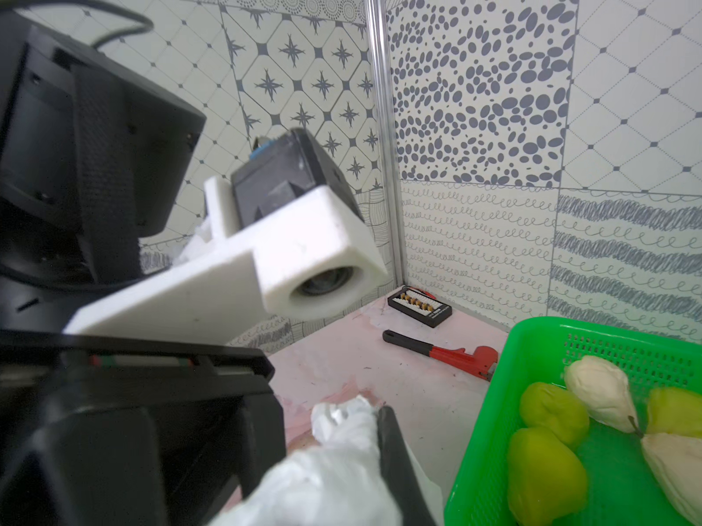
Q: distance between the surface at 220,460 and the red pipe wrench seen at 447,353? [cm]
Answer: Just about 46.9 centimetres.
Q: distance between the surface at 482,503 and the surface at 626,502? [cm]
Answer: Just about 17.0 centimetres.
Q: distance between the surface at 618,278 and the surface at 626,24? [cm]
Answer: Just about 30.7 centimetres.
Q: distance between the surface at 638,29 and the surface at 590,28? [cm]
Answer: Just about 5.3 centimetres.
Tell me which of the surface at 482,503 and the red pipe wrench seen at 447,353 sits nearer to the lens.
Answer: The surface at 482,503 is nearer.
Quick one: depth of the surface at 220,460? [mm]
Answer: I'd say 107 millimetres.
